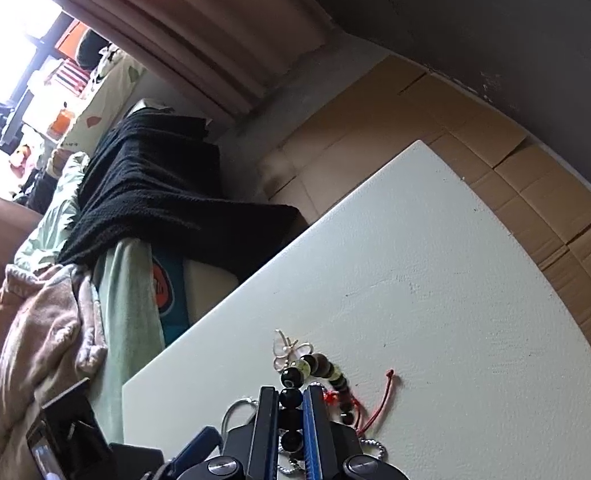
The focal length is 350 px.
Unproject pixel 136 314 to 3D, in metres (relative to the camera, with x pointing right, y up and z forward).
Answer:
(-0.257, -0.113, 0.518)

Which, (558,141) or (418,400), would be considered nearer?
(418,400)

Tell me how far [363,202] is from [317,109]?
3.489ft

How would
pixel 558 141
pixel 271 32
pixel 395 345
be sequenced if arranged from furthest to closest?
pixel 271 32 → pixel 558 141 → pixel 395 345

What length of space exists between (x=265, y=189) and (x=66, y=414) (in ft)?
3.626

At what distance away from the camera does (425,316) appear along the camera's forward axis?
193 millimetres

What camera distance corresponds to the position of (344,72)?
1.237m

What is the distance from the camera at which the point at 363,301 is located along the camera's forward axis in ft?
0.741

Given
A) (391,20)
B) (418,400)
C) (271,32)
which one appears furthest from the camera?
(271,32)

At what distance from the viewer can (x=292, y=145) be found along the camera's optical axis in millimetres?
1213

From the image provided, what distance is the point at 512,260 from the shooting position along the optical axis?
0.171m

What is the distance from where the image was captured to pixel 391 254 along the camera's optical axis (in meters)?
0.228

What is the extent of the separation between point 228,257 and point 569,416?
0.768 meters

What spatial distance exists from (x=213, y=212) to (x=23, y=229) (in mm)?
1405

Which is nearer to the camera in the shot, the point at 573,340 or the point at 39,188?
the point at 573,340

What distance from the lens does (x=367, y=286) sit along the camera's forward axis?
0.229m

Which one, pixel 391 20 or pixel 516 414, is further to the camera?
pixel 391 20

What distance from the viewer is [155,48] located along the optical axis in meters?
1.170

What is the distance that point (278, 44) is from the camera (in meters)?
1.344

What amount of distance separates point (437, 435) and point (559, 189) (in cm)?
64.4

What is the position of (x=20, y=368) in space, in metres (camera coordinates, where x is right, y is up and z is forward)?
(-0.502, -0.205, 0.464)

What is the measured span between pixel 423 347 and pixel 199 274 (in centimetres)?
63.5

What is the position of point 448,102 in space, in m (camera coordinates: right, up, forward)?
(0.411, 0.393, 0.851)
